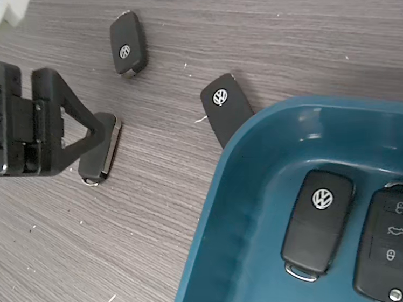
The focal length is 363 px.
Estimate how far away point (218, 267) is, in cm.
24.8
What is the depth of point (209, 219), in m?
0.229
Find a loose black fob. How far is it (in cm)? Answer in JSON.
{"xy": [226, 105], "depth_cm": 29.6}
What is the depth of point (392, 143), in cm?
21.3
